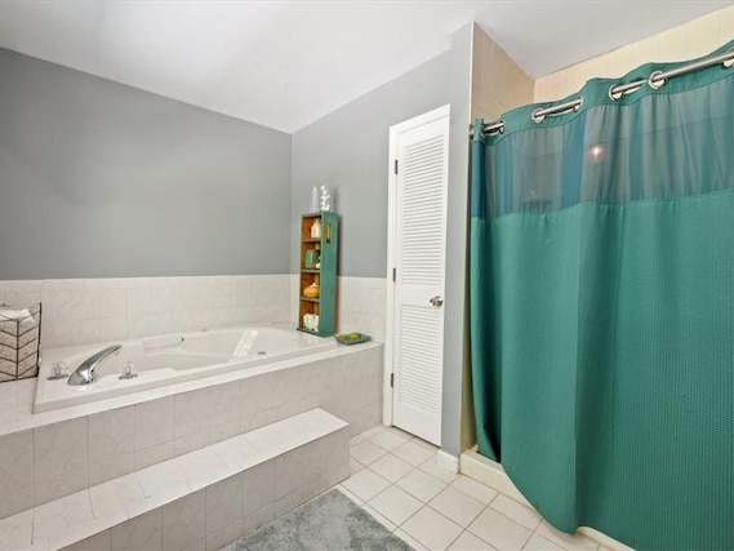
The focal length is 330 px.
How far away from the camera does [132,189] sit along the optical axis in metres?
2.43

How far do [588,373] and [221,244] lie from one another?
280 centimetres

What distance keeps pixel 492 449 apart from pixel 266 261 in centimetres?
246

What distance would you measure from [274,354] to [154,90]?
2.28 meters

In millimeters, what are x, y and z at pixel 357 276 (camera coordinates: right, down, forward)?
(-83, 11, 2689)

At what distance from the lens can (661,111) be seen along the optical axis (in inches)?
51.7

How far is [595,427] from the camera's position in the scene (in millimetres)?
1464

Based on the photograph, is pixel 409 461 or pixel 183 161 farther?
pixel 183 161

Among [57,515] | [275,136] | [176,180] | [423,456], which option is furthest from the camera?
[275,136]

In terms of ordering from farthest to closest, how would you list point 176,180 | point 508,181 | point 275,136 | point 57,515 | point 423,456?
1. point 275,136
2. point 176,180
3. point 423,456
4. point 508,181
5. point 57,515

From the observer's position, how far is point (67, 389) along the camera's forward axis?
1.46 m

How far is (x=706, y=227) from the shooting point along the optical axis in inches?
48.4

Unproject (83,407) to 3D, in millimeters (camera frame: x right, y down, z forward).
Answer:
(-1229, 569, 1359)

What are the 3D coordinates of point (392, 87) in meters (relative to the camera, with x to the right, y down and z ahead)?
(0.18, -1.39, 2.44)

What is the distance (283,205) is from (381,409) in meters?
2.17

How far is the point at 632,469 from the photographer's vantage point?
4.54ft

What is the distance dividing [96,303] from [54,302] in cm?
22

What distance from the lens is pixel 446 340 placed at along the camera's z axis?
1.98m

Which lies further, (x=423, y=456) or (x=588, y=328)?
(x=423, y=456)

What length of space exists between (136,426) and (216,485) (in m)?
0.46

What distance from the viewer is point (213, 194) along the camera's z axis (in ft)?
9.41

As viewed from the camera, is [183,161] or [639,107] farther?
[183,161]

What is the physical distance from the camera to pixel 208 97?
2629 mm
